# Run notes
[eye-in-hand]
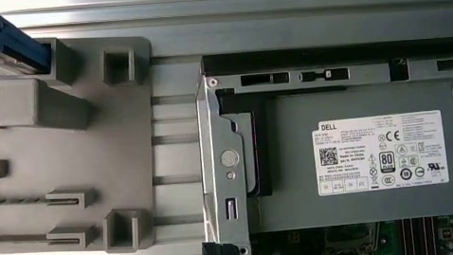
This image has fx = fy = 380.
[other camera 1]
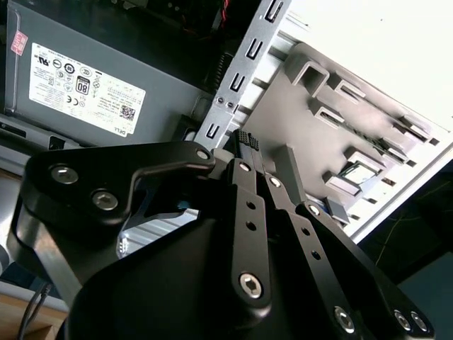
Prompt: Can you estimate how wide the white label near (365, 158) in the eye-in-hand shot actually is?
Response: 43 mm

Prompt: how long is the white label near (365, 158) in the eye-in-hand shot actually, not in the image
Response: 77 mm

